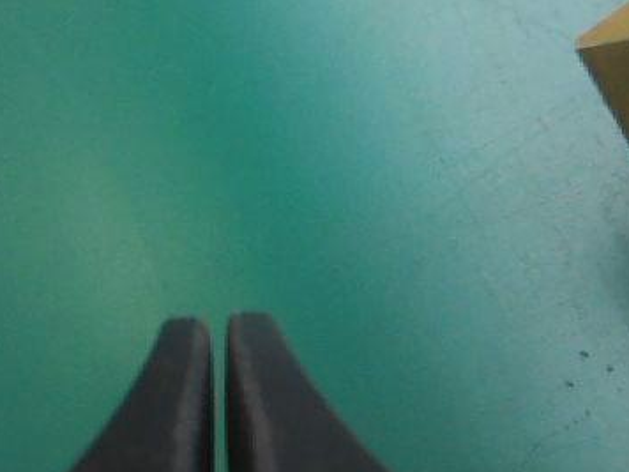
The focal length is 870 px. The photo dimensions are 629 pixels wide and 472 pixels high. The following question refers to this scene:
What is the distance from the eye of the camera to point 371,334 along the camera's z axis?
1.339 ft

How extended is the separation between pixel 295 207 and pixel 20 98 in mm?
201

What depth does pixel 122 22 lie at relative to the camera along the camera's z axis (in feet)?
1.68

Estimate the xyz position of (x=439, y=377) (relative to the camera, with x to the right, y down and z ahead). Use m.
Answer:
(0.052, 0.060, 0.394)

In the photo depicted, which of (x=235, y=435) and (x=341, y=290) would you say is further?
(x=341, y=290)

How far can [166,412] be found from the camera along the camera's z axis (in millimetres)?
91

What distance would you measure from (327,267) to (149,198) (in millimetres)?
110

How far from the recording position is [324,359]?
0.41 meters

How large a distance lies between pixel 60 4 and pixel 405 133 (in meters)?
0.25

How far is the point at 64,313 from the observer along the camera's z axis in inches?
18.10

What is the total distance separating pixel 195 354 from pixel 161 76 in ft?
1.33

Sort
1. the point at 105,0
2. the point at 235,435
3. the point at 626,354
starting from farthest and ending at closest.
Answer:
the point at 105,0, the point at 626,354, the point at 235,435

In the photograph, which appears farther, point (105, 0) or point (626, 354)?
point (105, 0)

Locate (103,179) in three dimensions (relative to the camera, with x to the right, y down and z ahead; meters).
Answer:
(-0.118, -0.031, 0.480)

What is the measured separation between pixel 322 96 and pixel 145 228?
0.12 m

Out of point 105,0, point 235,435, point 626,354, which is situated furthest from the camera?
point 105,0

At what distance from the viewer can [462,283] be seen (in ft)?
1.32

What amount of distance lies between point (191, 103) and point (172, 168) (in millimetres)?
40

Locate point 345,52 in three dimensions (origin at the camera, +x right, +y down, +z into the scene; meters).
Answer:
(0.017, -0.097, 0.460)

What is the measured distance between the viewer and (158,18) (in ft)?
1.66

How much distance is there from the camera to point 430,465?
384 millimetres

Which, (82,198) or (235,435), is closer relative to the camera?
(235,435)

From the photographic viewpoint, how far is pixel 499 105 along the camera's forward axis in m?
0.42
